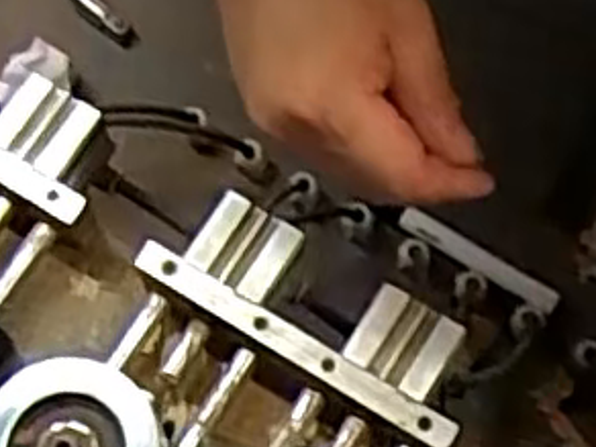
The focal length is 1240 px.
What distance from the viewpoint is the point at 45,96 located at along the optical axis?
59.5cm

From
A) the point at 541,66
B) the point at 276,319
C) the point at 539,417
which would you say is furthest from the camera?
the point at 541,66

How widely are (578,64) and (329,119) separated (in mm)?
403

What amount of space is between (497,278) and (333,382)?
21.4 cm

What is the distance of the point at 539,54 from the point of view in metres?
0.814

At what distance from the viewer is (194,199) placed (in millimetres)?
770

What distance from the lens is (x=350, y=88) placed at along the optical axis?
450 mm

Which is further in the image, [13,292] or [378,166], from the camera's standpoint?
[13,292]

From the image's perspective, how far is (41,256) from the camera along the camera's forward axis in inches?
23.19

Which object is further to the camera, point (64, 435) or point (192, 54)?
point (192, 54)

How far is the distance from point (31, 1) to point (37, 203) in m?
0.284

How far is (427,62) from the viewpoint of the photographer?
1.559 ft

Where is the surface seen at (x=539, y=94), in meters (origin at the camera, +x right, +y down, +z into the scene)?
(0.156, -0.083, 0.799)

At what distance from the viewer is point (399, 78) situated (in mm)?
470

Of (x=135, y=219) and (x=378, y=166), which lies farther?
(x=135, y=219)

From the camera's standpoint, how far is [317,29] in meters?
0.451

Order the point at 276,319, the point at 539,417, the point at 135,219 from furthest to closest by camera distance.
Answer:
1. the point at 539,417
2. the point at 135,219
3. the point at 276,319

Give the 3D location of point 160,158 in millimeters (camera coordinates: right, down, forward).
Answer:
(-86, -41, 775)

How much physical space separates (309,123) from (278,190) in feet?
0.977

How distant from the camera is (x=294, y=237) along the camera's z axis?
0.572 meters

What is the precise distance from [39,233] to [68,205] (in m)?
0.024

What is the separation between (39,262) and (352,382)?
6.35 inches

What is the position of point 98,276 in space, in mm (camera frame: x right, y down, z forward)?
(-97, 26, 602)
